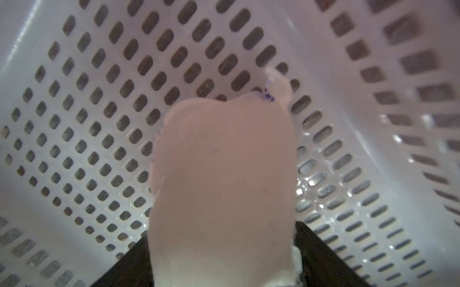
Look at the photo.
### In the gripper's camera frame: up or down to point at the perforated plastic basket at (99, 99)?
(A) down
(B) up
(B)

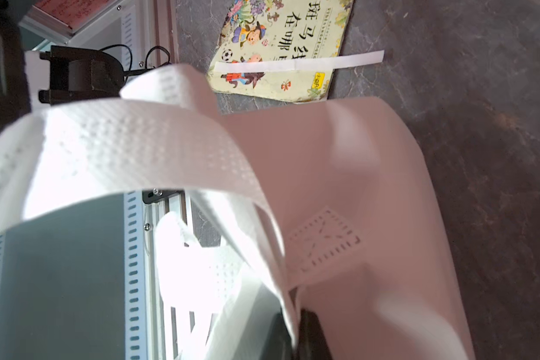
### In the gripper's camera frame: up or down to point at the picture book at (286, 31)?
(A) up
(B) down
(A)

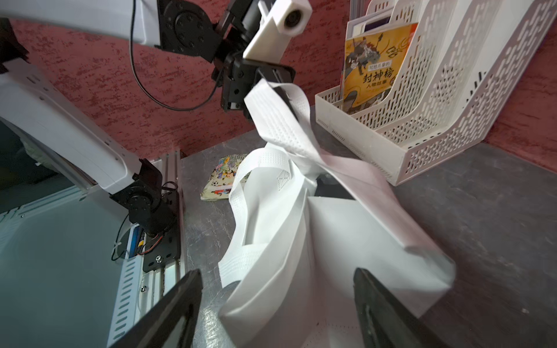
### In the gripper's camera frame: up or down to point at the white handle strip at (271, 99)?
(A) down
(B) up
(B)

